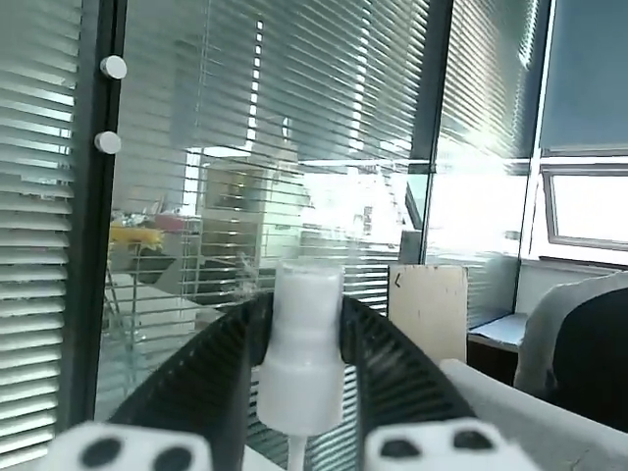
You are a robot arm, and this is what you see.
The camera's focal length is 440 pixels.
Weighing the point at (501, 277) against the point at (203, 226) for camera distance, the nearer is the point at (203, 226).
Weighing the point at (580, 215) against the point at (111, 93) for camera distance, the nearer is the point at (111, 93).
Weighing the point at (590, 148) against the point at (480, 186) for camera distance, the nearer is the point at (480, 186).
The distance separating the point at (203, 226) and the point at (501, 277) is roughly 4 feet.
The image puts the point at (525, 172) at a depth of 6 feet.
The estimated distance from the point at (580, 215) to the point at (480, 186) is 2 feet.
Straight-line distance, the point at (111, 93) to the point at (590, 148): 6 feet.
